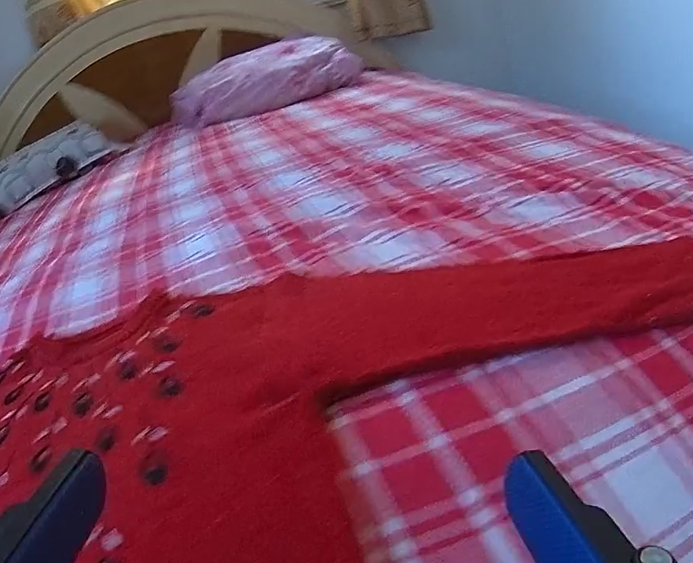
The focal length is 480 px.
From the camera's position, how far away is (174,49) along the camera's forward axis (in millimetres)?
1592

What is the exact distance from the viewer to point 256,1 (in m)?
1.593

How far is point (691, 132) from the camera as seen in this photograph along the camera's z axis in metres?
1.256

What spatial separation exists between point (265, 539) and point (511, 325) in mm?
200

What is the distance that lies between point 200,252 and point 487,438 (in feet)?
1.378

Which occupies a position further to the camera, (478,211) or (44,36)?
(44,36)

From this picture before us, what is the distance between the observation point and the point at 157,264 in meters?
0.561

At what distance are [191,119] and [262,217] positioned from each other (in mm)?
975

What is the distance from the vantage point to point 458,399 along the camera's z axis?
26.8cm

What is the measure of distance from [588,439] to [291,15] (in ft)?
6.014

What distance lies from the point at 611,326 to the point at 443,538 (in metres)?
0.175

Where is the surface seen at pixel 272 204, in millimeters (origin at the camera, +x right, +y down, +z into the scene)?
(-100, -105, 647)

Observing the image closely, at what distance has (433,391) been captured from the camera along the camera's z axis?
0.913ft

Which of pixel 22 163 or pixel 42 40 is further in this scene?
pixel 42 40

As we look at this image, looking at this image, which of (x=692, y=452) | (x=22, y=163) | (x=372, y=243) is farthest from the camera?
(x=22, y=163)

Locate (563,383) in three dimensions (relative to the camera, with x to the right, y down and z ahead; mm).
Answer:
(129, 57, 259)

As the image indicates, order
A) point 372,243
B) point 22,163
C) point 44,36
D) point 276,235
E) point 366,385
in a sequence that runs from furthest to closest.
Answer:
point 44,36
point 22,163
point 276,235
point 372,243
point 366,385

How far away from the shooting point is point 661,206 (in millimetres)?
424

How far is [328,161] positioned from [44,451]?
597 mm

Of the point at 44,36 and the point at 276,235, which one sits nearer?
the point at 276,235

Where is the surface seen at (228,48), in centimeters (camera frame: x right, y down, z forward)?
(-43.0, -89.5, 164.8)

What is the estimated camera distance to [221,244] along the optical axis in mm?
564

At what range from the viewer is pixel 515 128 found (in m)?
0.736
